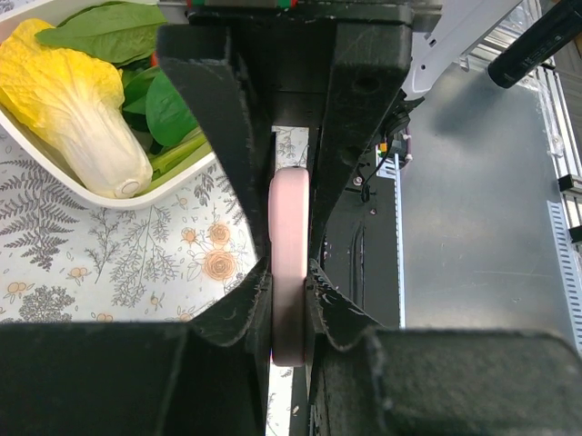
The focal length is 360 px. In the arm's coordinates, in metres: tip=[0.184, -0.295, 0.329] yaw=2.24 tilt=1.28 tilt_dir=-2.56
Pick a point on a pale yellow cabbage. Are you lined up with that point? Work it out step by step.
Pale yellow cabbage: at (64, 93)
Where the gripper would land if it went straight down: (287, 267)
Error right in the image: about -0.191 m
Error up in the image: about 0.228 m
Image right, in the arm's axes = (cos(yaw), sin(yaw)) = (cos(2.24), sin(2.24)) = (-0.620, 0.784)
Image up, in the arm's axes = (-sin(yaw), cos(yaw)) = (-0.784, -0.620)
Move = error right * image right + error up * image up = -0.191 * (-0.620, 0.784) + 0.228 * (-0.784, -0.620) = (-0.060, -0.291) m
Goal = tip + move = (0.184, -0.295) + (-0.060, -0.291) = (0.124, -0.586) m
Distance to move = sqrt((-0.060)^2 + (-0.291)^2) = 0.297 m
Lined up (within 0.02 m)? 0.297 >= 0.02, so no
